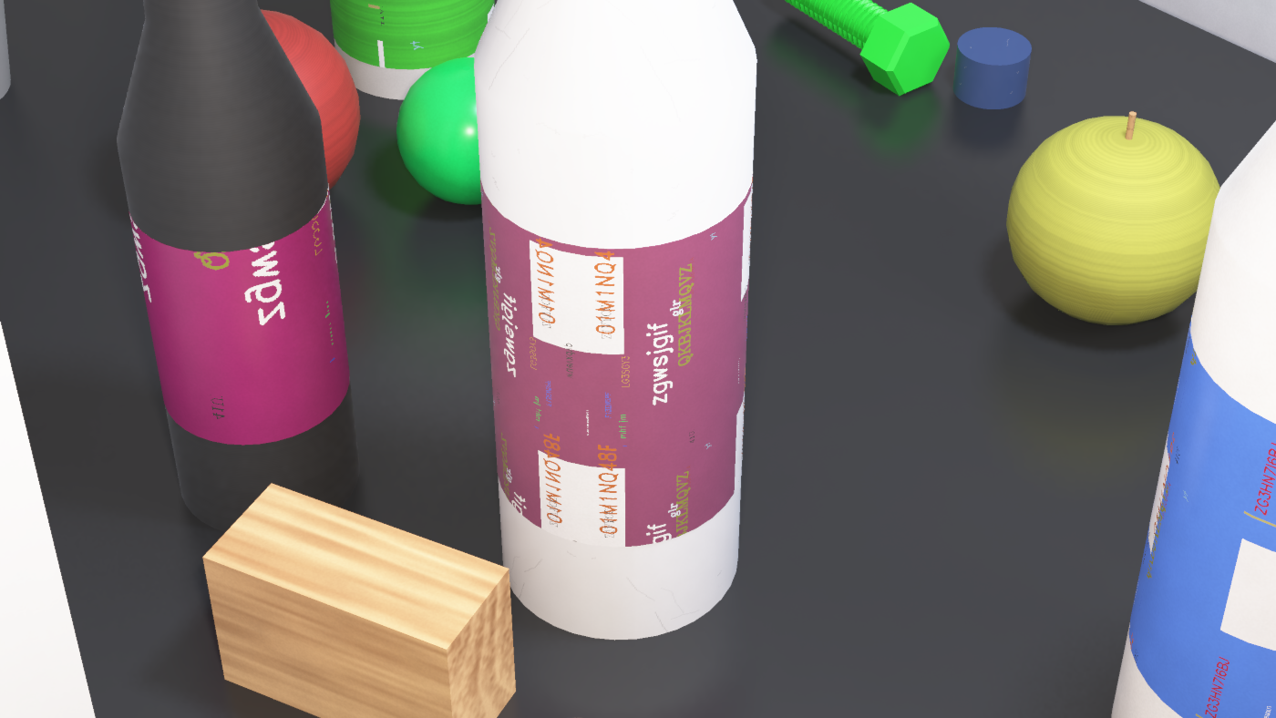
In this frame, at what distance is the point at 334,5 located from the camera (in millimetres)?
904

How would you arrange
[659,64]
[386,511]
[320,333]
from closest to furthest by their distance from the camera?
[659,64], [320,333], [386,511]

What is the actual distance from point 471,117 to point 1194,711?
0.361 meters

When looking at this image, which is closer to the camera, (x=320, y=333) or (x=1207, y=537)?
(x=1207, y=537)

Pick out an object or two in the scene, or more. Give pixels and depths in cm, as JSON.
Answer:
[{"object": "cylinder", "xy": [992, 67], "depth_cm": 89.2}]

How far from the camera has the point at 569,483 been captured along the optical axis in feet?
2.076

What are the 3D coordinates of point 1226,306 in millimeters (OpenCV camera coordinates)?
(141, -13, 520)

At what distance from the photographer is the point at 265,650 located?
25.15 inches

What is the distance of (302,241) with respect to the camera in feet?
2.120

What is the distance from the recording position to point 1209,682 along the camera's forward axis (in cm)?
57.9

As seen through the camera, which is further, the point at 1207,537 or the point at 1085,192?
the point at 1085,192

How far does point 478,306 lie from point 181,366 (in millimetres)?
158

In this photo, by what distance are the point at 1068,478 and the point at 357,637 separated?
0.254 m

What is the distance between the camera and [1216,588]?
1.839 ft

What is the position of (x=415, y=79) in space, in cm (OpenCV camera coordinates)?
(-9.3, -11.7, 90.5)

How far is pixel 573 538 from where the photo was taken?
64.6 cm

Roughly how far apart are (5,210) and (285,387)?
23.6 centimetres

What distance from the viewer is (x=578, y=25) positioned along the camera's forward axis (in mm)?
547
